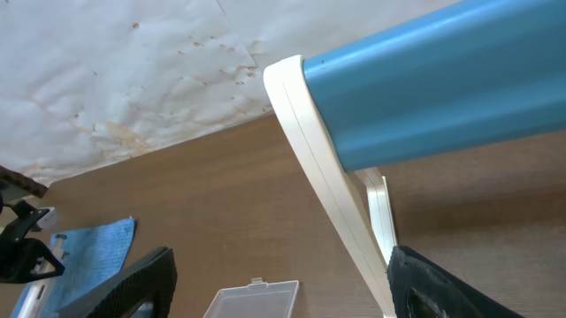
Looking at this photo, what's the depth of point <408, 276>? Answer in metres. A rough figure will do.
0.08 metres.

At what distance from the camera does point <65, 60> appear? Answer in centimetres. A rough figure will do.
Around 53 centimetres.

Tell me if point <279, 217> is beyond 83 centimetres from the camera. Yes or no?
no

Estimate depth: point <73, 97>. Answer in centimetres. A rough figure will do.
Depth: 60 centimetres.

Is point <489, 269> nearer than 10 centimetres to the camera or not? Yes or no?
no

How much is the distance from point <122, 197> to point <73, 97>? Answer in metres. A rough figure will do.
Best guess: 0.24 metres.

